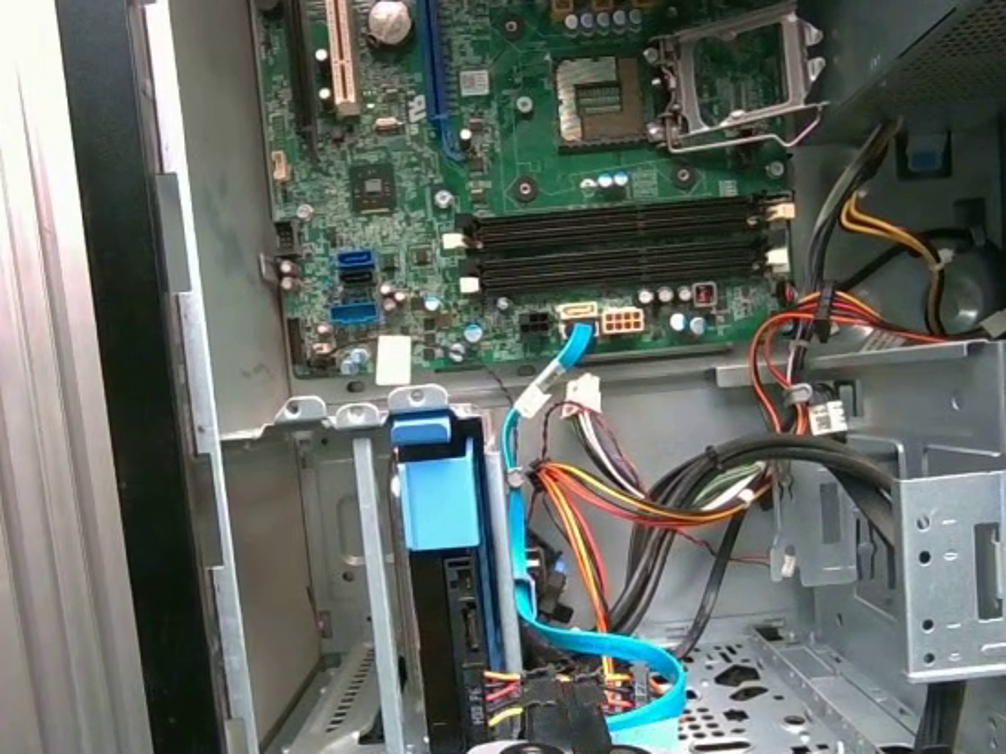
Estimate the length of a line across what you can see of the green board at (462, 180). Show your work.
Real span ≈ 24.3 cm
Edges: (275, 198), (780, 152)
Span in pixels = √((780 − 275)² + (198 − 152)²) = 507 px
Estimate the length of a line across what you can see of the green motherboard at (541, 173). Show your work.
Real span ≈ 24.6 cm
Edges: (272, 189), (784, 160)
Span in pixels = √((784 − 272)² + (189 − 160)²) = 513 px
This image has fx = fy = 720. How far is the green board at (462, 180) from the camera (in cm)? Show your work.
Distance from the camera = focal length × real span / span in pixels = 720 × 24.3 / 507 = 34.5 cm
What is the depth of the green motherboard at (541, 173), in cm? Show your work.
Distance from the camera = focal length × real span / span in pixels = 720 × 24.6 / 513 = 34.5 cm
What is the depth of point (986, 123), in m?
0.351
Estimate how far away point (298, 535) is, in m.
0.354
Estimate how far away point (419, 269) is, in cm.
34.7
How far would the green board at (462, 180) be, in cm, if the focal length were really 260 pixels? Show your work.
Distance from the camera = focal length × real span / span in pixels = 260 × 24.3 / 507 = 12.5 cm
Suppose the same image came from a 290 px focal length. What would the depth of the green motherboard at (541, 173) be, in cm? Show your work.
Distance from the camera = focal length × real span / span in pixels = 290 × 24.6 / 513 = 13.9 cm
